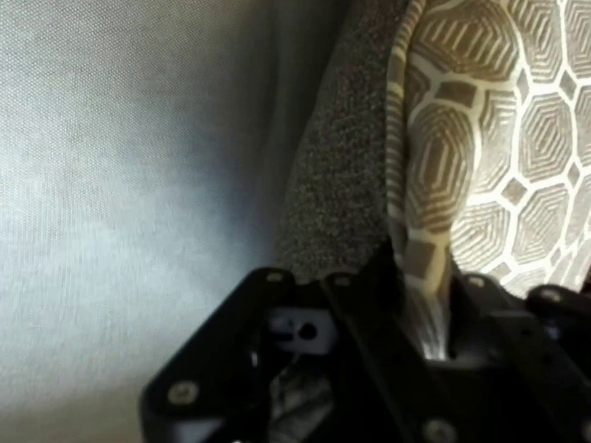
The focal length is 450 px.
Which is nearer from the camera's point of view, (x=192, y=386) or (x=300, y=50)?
(x=192, y=386)

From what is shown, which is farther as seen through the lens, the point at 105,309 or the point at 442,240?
the point at 105,309

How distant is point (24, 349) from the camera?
28.1 cm

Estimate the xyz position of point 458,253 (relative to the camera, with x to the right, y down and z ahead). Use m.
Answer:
(0.068, 0.013, 0.184)

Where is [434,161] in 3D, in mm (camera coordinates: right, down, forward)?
(43, -19, 138)

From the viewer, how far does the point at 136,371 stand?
338mm

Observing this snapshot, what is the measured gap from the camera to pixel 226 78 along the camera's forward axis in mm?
298

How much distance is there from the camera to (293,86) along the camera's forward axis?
0.33 m

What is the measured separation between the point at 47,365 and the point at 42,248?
0.08 m

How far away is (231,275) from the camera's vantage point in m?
0.36

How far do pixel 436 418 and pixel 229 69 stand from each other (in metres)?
0.27

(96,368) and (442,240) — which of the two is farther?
(96,368)

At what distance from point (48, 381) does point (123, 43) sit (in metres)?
0.21

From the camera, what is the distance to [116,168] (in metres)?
0.28

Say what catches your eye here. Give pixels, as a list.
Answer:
- pillow (540, 136)

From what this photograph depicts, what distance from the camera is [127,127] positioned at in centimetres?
27.0

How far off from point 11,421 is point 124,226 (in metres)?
0.14

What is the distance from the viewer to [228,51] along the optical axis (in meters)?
0.29
